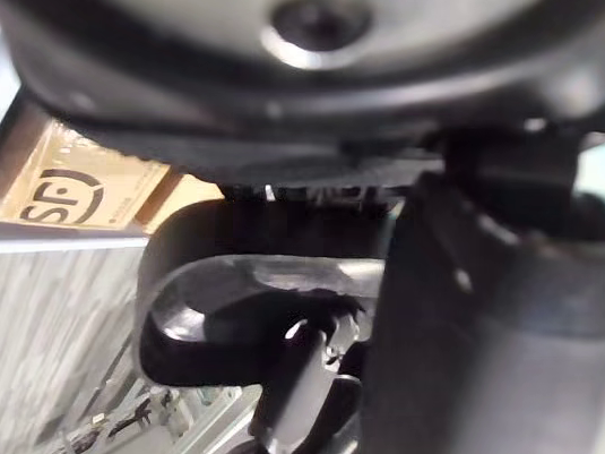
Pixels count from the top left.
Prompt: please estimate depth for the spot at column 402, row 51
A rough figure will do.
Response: About 4 centimeters

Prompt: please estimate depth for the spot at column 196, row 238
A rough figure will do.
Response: About 12 centimeters

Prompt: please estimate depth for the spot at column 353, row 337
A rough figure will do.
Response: About 20 centimeters

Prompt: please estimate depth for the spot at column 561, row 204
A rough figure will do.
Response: About 4 centimeters

